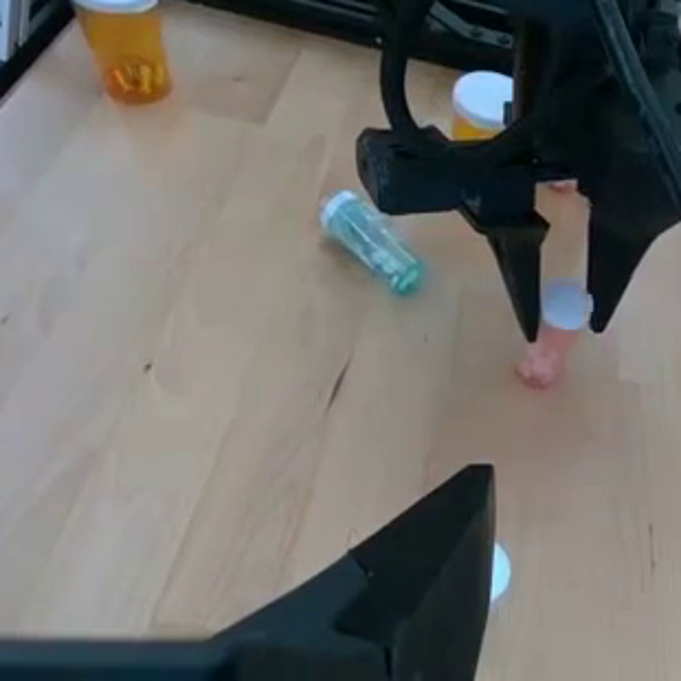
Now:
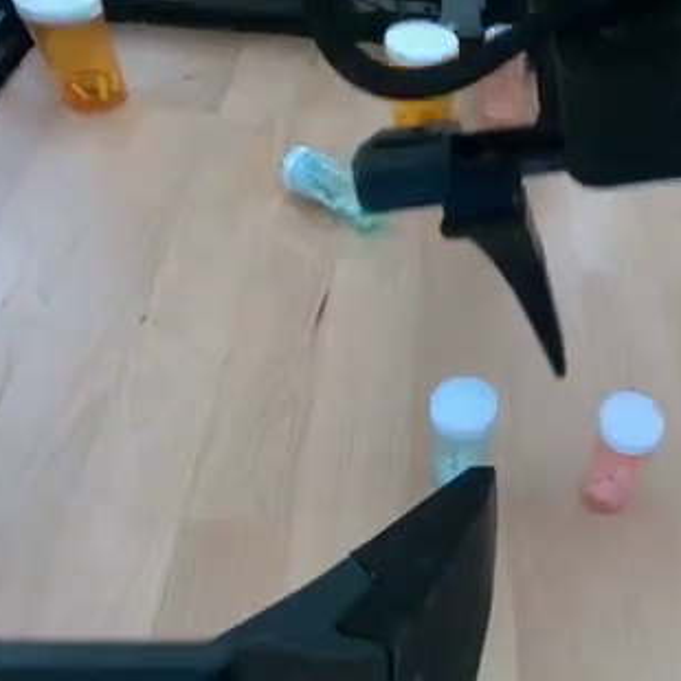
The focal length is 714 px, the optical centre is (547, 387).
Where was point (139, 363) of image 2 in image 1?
[135, 419]
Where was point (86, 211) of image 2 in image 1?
[106, 224]
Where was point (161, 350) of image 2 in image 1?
[161, 406]
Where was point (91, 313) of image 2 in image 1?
[93, 349]
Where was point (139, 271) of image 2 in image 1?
[152, 305]
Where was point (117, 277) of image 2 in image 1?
[127, 310]
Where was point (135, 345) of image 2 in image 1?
[134, 397]
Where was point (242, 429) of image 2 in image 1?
[234, 516]
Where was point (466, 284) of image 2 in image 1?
[496, 375]
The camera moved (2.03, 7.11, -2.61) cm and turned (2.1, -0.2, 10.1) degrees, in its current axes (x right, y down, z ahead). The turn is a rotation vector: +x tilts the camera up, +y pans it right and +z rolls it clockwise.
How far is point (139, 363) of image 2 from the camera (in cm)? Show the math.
Same point in image 1: (135, 419)
Lens distortion: small
Corrected for the turn = (135, 419) rotated by (-2.1, 0.2, -10.1) degrees = (151, 517)
Disparity in y = 517 − 363 = 154 px
Pixels from centre = 517 − 387 = 130 px
Depth = (focal length × move down − pixels from centre × move ahead) / disparity = (714 × 7.11 − 130 × (-2.61)) / 154 = (5076.54 − (-339.3)) / 154 = 5415.84 / 154 = 35.2 cm
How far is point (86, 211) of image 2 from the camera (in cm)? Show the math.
Same point in image 1: (106, 224)
Lens distortion: small
Corrected for the turn = (106, 224) rotated by (-2.1, 0.2, -10.1) degrees = (93, 330)
Disparity in y = 330 − 211 = 119 px
Pixels from centre = 330 − 387 = -57 px
Depth = (focal length × move down − pixels from centre × move ahead) / disparity = (714 × 7.11 − (-57) × (-2.61)) / 119 = (5076.54 − 148.77) / 119 = 4927.77 / 119 = 41.4 cm
